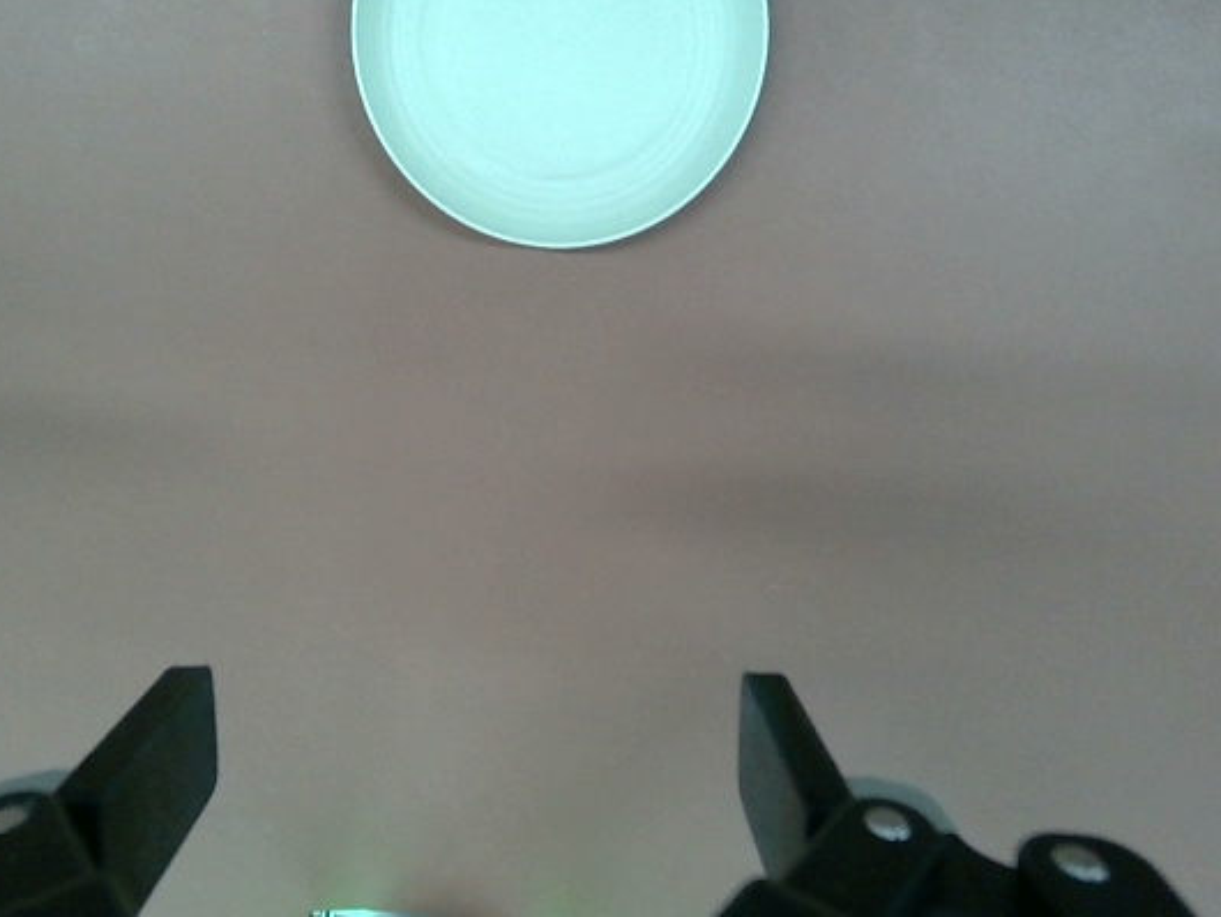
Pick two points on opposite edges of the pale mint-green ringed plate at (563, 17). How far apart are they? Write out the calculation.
Physical size ≈ 22.4 cm
Opposite edges: (353, 29), (768, 29)
Apparent size = 768 − 353 = 415 px
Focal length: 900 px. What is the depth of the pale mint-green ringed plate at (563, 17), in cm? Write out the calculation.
Depth = focal length × physical size / apparent size = 900 × 22.4 / 415 = 48.6 cm
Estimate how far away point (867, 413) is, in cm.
56.1
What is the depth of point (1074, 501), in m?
0.579
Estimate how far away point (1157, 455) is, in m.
0.571
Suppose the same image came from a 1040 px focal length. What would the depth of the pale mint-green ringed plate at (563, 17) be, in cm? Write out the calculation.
Depth = focal length × physical size / apparent size = 1040 × 22.4 / 415 = 56.1 cm
